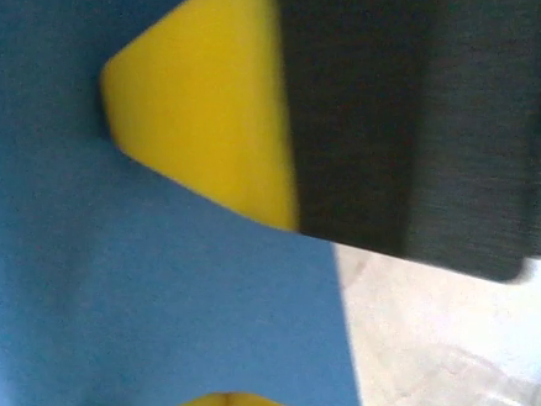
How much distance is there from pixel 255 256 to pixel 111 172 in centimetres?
4.4

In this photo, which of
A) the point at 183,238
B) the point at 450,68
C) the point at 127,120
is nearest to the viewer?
the point at 450,68

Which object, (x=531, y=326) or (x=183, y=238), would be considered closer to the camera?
(x=183, y=238)

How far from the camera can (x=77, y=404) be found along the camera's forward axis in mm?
86

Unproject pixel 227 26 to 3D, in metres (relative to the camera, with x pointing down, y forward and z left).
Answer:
(-0.021, 0.060, 0.005)

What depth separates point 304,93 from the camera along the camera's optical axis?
60 millimetres

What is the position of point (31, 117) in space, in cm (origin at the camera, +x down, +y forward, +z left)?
(-1.4, 7.6, 3.9)

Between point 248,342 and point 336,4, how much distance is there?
8.6 centimetres

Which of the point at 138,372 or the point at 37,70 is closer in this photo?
the point at 37,70

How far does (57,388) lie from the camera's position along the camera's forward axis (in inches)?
3.27

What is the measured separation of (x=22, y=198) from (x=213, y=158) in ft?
0.109

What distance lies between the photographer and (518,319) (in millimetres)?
283

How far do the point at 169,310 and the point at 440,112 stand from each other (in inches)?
2.62

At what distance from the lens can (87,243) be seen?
0.085m

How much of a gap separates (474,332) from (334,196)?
0.204 m

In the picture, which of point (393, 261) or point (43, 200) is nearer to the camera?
point (43, 200)

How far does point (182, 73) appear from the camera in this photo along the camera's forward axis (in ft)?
0.222

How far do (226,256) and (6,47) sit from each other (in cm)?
6.1

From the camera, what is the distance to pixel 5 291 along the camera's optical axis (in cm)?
7.5

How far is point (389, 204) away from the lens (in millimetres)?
64

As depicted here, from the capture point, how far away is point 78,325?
85 millimetres

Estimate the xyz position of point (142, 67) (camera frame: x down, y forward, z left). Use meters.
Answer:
(-0.021, 0.073, 0.019)

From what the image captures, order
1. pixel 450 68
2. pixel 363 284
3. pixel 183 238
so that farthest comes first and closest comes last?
pixel 363 284
pixel 183 238
pixel 450 68
